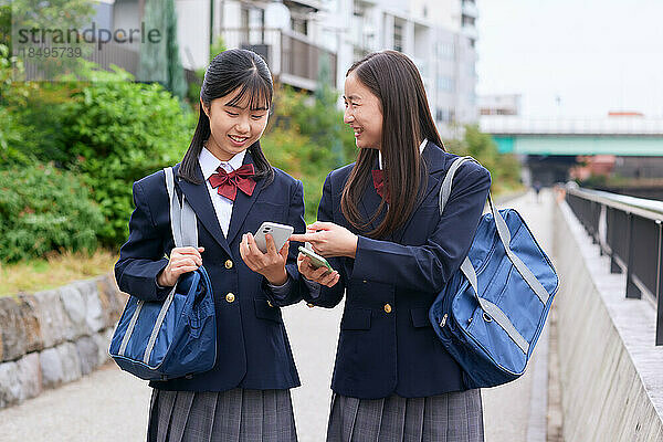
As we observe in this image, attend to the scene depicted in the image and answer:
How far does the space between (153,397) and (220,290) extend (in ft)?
1.52

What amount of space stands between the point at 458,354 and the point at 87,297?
211 inches

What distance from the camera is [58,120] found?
1019 centimetres

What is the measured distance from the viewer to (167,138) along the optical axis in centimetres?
1053

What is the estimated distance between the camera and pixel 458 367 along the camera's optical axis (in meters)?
2.73

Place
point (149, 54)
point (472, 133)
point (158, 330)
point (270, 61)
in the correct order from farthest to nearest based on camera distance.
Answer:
point (472, 133), point (270, 61), point (149, 54), point (158, 330)

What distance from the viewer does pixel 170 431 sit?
2.88 metres

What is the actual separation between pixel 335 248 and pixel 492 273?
1.74ft

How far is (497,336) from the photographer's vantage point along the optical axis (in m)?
2.62

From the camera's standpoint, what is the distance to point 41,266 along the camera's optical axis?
7965 mm

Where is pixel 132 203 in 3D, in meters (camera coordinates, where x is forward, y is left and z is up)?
(9.95, 2.29, 0.20)

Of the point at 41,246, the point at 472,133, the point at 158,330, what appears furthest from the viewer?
the point at 472,133

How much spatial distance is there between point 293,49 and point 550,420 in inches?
911

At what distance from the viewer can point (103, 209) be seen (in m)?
9.53

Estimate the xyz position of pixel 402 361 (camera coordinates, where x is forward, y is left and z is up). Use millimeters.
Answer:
(2729, -225, -444)

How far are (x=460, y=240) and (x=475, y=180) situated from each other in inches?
8.2

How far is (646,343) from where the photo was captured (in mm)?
3684

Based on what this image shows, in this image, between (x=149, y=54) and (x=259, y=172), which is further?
(x=149, y=54)

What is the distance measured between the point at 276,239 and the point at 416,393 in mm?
658

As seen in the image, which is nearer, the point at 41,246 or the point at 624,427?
the point at 624,427

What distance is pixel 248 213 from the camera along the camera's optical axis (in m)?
2.90

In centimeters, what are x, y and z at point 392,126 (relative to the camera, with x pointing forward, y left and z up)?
(271, -19, 30)
